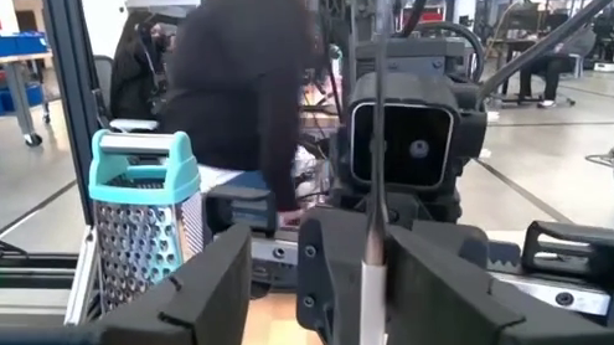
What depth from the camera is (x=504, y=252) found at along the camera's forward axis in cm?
17.7

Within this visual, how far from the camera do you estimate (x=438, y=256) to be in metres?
0.087

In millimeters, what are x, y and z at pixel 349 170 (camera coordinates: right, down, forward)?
(20, -1, 195)

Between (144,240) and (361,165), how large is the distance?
340mm

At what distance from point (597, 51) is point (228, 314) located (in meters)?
6.229

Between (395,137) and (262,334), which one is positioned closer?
(395,137)

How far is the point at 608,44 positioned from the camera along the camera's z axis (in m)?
4.882

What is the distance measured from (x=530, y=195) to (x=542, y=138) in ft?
5.715

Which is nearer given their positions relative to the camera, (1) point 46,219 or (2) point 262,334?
(2) point 262,334

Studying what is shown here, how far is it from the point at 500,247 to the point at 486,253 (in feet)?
0.068

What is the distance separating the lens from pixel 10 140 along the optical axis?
15.457ft

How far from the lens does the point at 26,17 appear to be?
444.0 cm

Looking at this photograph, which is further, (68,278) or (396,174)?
(68,278)

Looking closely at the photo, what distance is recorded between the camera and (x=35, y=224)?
8.687ft

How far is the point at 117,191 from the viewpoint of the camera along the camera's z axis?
42.9cm

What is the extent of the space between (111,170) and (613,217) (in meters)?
3.190

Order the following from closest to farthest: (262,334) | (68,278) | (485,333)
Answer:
1. (485,333)
2. (262,334)
3. (68,278)

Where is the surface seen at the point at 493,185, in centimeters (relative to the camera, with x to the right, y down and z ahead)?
(147.0, 10.4, 326.5)

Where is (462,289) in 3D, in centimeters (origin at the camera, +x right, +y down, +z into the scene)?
(2.7, 2.1, 7.2)

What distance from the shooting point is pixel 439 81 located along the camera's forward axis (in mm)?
191

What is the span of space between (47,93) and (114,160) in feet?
18.703

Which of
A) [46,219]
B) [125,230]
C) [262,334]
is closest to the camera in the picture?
[125,230]

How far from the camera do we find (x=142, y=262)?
455mm
